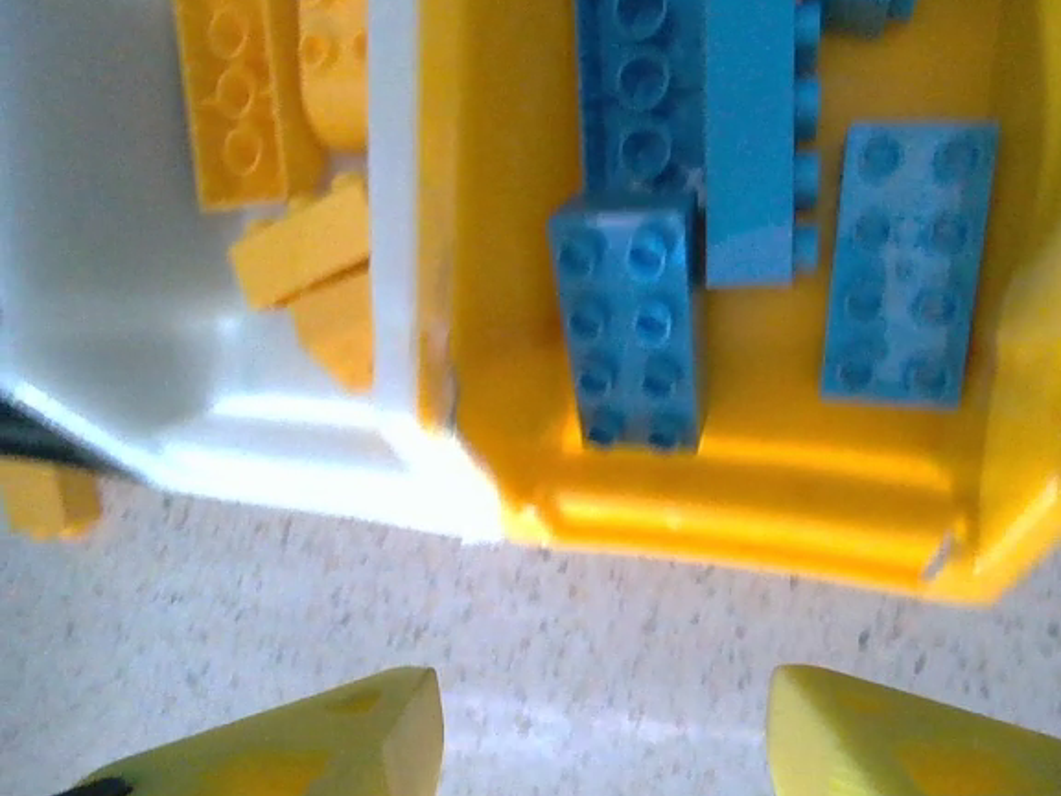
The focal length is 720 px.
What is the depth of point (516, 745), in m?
0.246
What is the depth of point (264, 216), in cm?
21.7
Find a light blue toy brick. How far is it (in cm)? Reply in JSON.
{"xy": [914, 203], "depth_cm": 16.0}
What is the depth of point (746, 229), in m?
0.156
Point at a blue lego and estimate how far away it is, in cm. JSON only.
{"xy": [759, 111], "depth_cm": 15.0}
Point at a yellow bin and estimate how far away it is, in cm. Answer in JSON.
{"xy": [903, 500], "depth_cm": 16.2}
